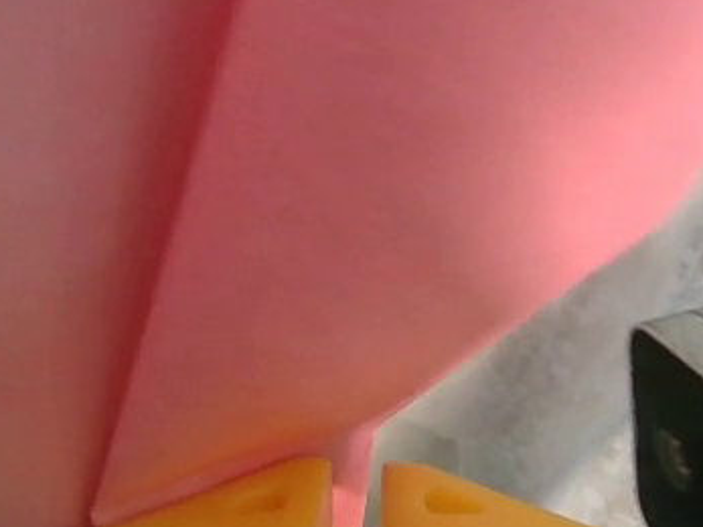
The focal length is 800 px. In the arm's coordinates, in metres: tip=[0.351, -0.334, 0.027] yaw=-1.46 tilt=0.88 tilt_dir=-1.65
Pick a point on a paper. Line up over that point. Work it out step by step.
Paper: pixel (325, 19)
Where the gripper would land: (180, 367)
Offset right in the image ≈ 0.033 m
Offset up in the image ≈ 0.041 m
Image right, in the arm's axes = (cos(yaw), sin(yaw)) = (cos(-1.46), sin(-1.46)) = (0.111, -0.994)
Image up, in the arm's axes = (-sin(yaw), cos(yaw)) = (0.994, 0.111)
Move = offset right × image right + offset up × image up = 0.033 × (0.111, -0.994) + 0.041 × (0.994, 0.111) = (0.044, -0.028) m
Target = tip + move = (0.351, -0.334) + (0.044, -0.028) = (0.395, -0.362) m
Distance to move = √(0.044² + (-0.028)²) = 0.052 m
Lined up to begin with (within 0.02 m)? 0.052 ≥ 0.02, so no
